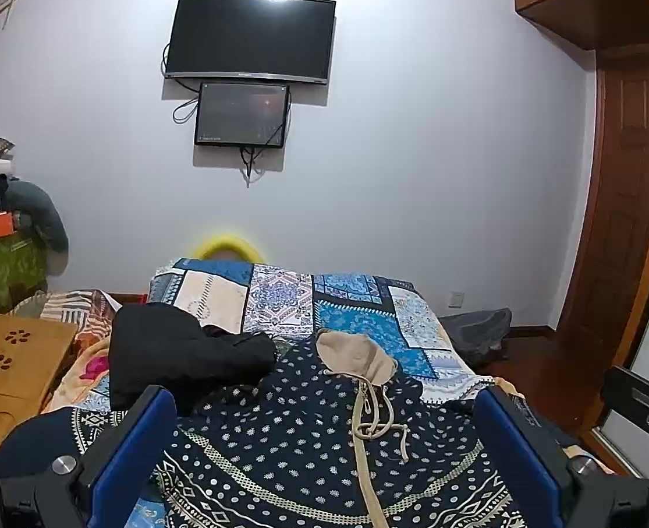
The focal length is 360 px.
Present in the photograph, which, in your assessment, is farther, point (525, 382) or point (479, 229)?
point (479, 229)

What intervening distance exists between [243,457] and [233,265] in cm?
65.5

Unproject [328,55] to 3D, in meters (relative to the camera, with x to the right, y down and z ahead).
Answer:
(0.018, -0.939, 1.412)

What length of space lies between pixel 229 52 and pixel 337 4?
22.56 inches

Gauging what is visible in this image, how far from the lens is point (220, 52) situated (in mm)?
1329

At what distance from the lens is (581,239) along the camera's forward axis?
1.881 m

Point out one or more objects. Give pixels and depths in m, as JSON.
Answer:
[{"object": "large navy hooded jacket", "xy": [324, 495], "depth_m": 0.346}, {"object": "black garment", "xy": [184, 355], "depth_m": 0.498}, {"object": "bed", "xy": [353, 303], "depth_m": 0.937}]

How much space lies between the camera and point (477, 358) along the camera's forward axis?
1614 mm

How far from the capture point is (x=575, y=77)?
5.458ft

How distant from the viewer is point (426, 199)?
5.758 ft

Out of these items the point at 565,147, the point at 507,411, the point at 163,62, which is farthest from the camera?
the point at 565,147

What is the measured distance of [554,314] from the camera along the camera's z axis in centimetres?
210.4

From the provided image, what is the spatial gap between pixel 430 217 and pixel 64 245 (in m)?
1.893

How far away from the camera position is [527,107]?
5.512ft

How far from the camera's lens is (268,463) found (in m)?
0.387

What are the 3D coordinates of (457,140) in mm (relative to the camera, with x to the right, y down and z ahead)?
(681, -644, 1685)

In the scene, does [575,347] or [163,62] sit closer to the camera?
[163,62]

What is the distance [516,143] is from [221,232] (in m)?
1.660
